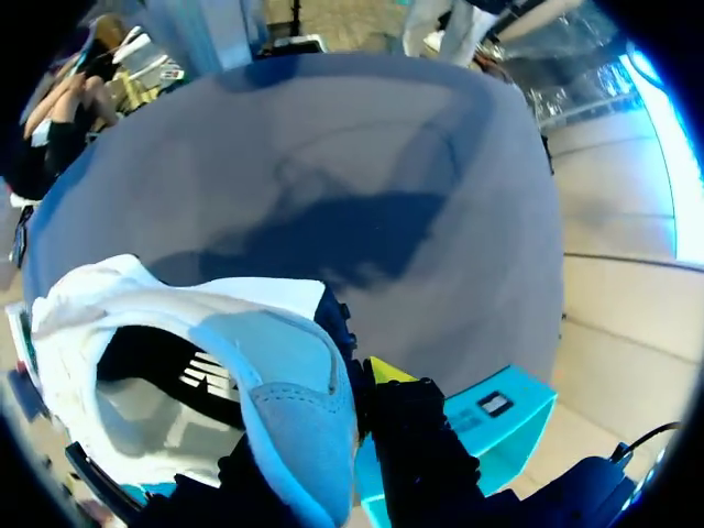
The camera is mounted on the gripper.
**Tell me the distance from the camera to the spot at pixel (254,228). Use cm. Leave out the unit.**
27.4

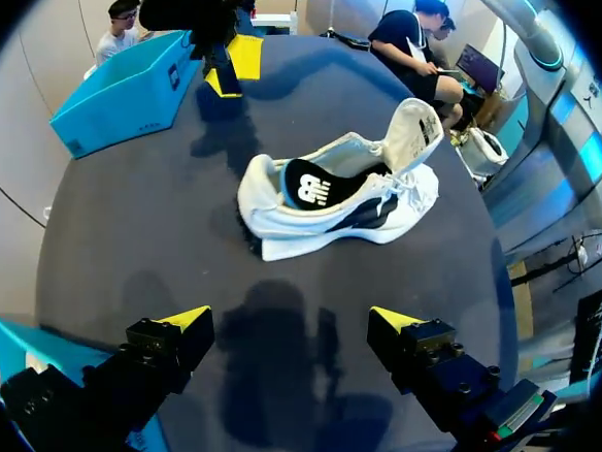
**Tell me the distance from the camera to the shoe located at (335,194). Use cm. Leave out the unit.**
23.5

